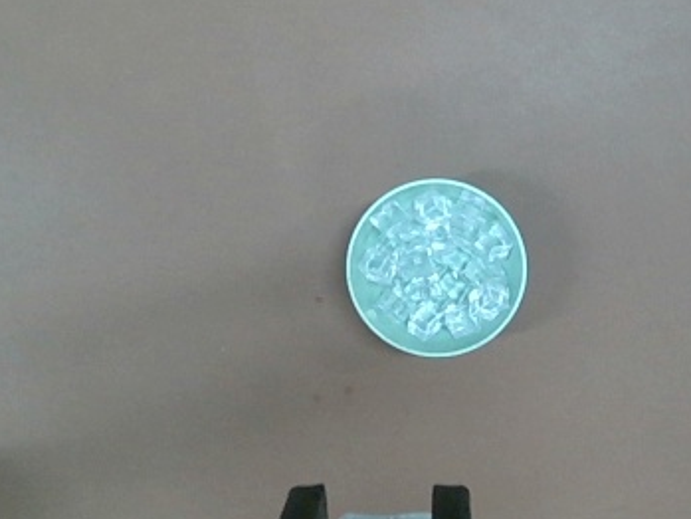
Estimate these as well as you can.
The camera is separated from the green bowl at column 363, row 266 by 0.591 metres.
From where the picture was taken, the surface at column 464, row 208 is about 0.580 metres away.
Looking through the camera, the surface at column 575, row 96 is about 0.582 metres away.
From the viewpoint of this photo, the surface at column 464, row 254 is 0.590 metres away.
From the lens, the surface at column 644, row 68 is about 0.571 metres away.
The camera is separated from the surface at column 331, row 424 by 0.654 metres.
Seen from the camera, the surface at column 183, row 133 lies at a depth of 0.633 metres.
